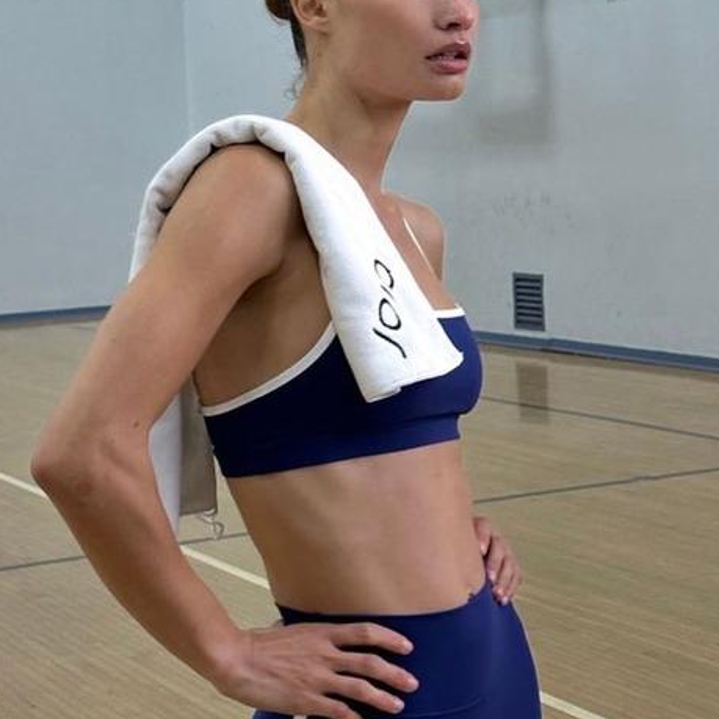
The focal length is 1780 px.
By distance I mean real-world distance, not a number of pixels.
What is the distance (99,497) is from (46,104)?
445 inches

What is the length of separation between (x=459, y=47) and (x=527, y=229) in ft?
25.8

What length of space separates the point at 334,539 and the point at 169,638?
148 millimetres

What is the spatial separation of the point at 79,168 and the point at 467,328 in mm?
11136

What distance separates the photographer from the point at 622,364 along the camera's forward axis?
843cm

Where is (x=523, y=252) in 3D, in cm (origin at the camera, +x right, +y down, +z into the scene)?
(86, -55, 928)

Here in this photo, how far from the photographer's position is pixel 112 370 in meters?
1.27

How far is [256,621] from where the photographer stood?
420 centimetres

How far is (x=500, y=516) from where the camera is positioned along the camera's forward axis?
17.1ft

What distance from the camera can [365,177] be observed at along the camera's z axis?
1496 millimetres

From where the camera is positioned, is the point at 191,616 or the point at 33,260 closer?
the point at 191,616

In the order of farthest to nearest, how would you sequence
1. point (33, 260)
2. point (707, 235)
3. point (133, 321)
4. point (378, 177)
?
point (33, 260) → point (707, 235) → point (378, 177) → point (133, 321)

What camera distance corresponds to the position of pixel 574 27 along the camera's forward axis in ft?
28.6

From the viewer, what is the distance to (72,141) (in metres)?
12.3

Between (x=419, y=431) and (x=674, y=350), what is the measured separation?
699cm

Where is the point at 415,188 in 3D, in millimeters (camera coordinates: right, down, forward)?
(322, -973, 10156)

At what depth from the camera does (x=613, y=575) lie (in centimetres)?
449

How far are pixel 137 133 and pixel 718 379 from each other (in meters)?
6.07

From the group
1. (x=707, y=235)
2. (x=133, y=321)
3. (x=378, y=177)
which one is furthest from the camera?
(x=707, y=235)

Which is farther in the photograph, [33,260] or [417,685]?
[33,260]

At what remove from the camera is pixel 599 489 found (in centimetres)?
555

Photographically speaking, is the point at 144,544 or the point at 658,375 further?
the point at 658,375

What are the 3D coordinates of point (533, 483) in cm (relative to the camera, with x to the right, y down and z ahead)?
(56, 39, 572)
